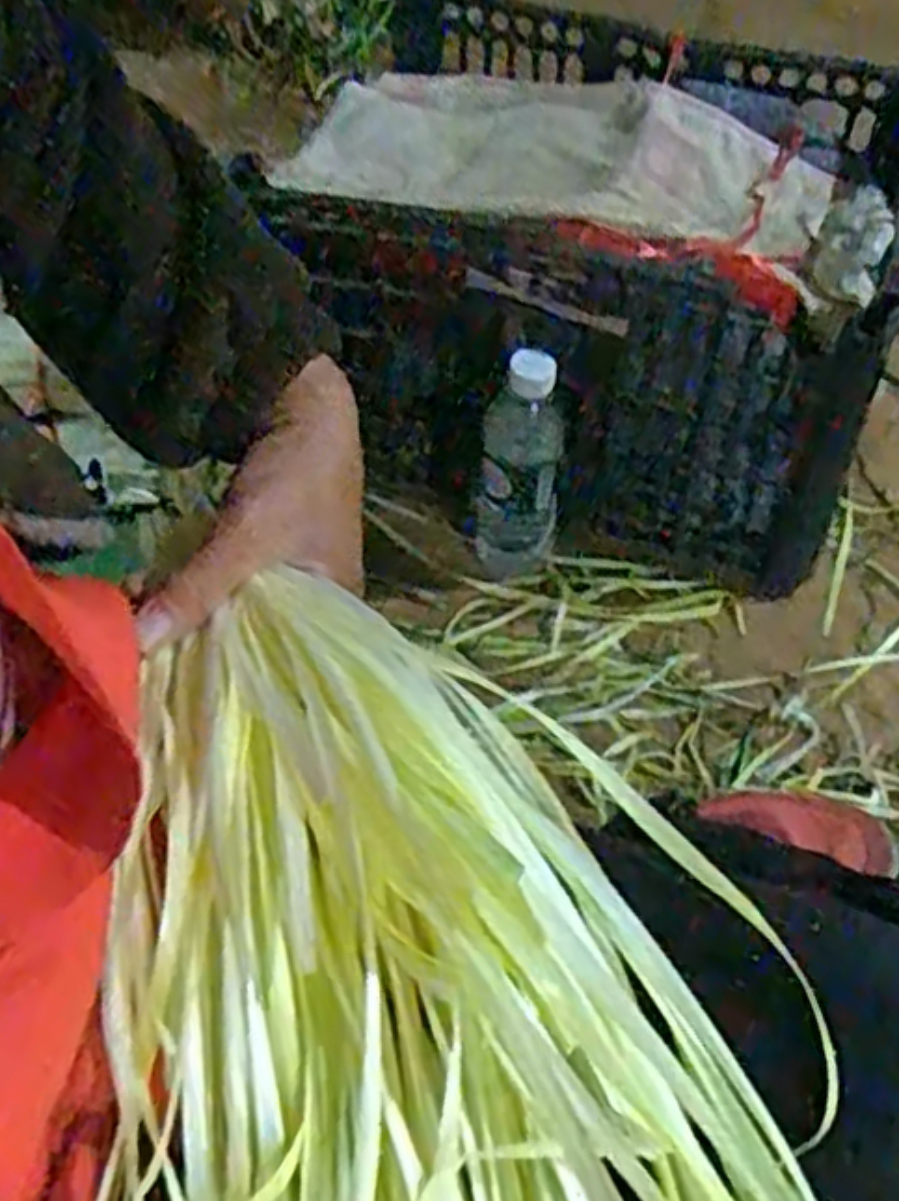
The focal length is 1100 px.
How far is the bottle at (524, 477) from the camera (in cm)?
82.4
